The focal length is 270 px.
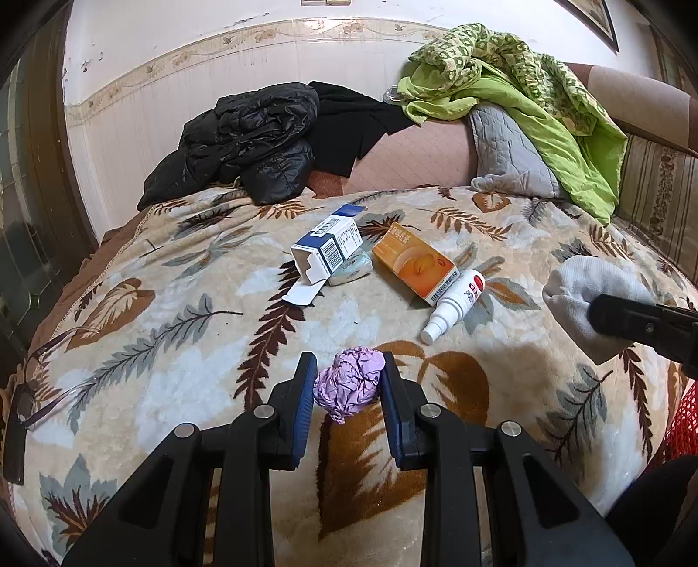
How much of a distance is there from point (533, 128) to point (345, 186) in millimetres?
570

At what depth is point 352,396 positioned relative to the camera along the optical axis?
0.096 m

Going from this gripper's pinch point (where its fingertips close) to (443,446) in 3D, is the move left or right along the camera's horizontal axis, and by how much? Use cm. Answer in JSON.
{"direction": "right", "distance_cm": 2.6}

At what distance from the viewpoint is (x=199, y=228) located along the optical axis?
17.85 inches

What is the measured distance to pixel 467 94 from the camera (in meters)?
0.581

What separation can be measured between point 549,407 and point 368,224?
1.190 ft

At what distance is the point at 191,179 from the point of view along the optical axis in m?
0.530

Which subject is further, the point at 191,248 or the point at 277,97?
the point at 277,97

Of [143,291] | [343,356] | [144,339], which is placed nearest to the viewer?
[343,356]

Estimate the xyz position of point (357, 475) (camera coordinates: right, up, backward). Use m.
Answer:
(0.006, -0.110, -0.132)

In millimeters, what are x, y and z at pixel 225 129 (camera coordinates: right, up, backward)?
(-298, 392, -519)

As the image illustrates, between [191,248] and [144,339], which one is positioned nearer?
[144,339]

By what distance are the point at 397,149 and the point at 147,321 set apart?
0.650m

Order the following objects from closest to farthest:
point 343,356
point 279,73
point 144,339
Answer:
1. point 343,356
2. point 144,339
3. point 279,73

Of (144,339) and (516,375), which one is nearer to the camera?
(516,375)

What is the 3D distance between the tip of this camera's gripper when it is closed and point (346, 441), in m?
0.065

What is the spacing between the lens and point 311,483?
0.128 metres

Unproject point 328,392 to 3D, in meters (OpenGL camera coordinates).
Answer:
(-0.008, -0.040, -0.099)

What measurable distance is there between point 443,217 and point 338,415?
42.1 centimetres

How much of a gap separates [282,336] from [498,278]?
0.255 metres

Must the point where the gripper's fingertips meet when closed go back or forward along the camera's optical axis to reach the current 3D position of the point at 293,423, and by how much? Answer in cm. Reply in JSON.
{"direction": "back", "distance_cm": 5.6}

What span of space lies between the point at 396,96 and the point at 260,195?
499 mm

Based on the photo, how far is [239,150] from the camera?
51.5 cm

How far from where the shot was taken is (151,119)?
600mm

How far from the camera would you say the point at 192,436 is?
2.40 inches

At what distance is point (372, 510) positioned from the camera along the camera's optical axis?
0.113m

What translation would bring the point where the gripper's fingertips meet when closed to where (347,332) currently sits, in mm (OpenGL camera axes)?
(0, -3, -110)
